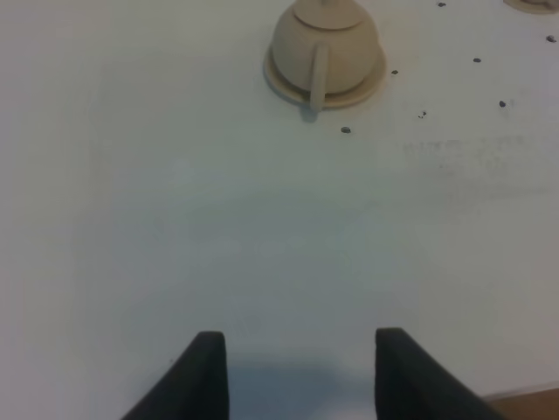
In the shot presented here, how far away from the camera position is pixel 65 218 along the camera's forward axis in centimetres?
38.3

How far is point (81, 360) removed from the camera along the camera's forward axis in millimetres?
325

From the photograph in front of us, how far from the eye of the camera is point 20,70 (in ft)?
1.526

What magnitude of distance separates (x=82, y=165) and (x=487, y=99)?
33.3 centimetres

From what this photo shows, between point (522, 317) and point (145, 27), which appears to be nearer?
point (522, 317)

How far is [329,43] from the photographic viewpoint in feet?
1.278

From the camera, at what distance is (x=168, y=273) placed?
35.9 cm

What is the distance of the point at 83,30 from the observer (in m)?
0.495

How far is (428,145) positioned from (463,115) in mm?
46

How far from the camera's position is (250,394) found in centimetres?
31.2

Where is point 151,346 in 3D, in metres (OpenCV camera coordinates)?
(-0.083, 0.083, 0.332)

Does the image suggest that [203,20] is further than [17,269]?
Yes

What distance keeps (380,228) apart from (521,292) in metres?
0.100

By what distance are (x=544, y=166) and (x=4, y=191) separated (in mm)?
405

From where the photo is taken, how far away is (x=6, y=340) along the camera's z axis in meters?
0.332

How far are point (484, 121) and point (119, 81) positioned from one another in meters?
0.308

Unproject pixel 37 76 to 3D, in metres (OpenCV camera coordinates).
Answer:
(-0.213, -0.117, 0.461)

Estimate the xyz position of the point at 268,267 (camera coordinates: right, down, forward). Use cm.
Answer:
(-1.1, 3.7, 36.1)

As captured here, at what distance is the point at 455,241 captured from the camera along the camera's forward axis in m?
0.371

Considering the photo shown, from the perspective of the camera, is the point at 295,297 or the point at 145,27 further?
the point at 145,27

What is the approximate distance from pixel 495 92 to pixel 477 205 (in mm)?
121
